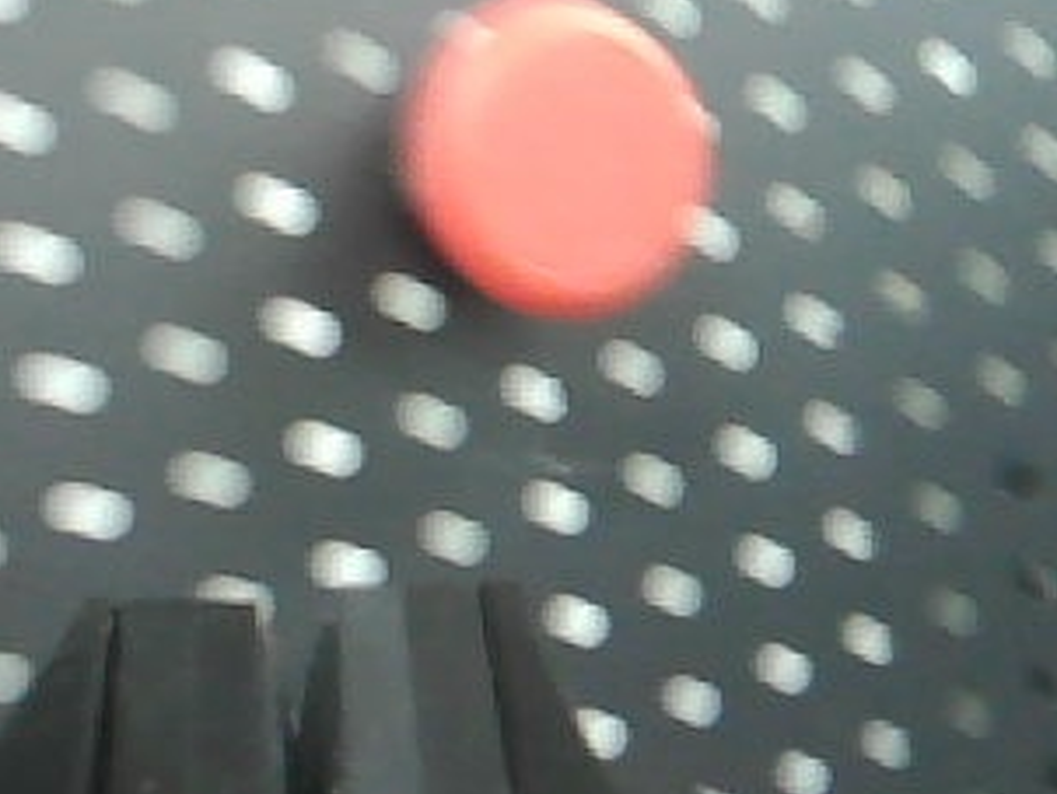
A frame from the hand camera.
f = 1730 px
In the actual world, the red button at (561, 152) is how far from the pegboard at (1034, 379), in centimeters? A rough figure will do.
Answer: 10
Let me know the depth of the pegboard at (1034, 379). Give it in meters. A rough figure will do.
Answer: 0.27
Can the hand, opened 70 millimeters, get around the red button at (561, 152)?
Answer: Yep
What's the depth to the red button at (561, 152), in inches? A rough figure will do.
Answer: 8
